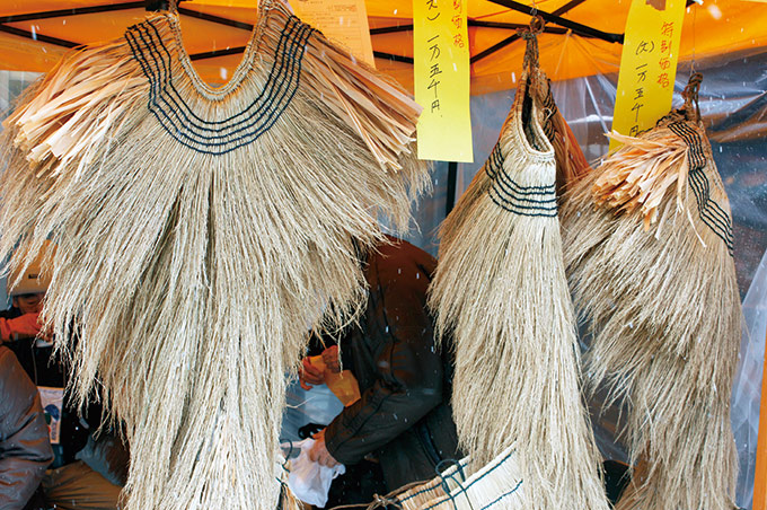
distance from camera to the white plastic bag near (310, 475)?
about 6.0 ft
distance from camera to the person in dark jacket near (394, 376)?
about 5.5 ft
distance from camera to the spot at pixel (138, 129)?
about 4.1 ft
distance from camera to the spot at pixel (333, 194)?
about 4.3 ft
distance from camera to the spot at pixel (11, 160)?
about 4.2 ft
